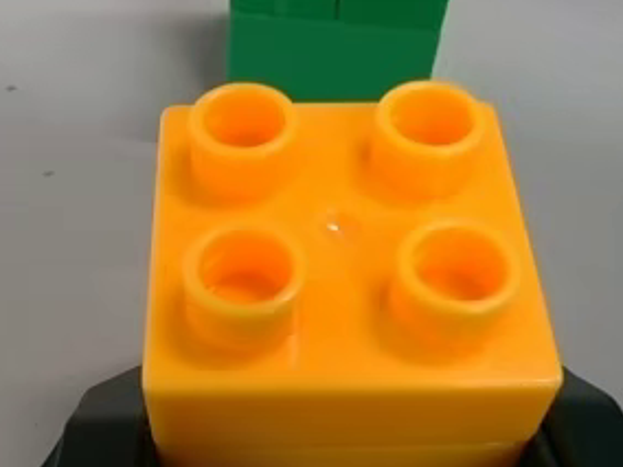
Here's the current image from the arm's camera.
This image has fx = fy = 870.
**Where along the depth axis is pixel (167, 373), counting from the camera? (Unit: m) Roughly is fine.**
0.07 metres

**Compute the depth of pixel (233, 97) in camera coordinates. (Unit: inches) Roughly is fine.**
3 inches

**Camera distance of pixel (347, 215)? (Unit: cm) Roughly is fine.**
8 centimetres

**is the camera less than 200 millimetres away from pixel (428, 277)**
yes

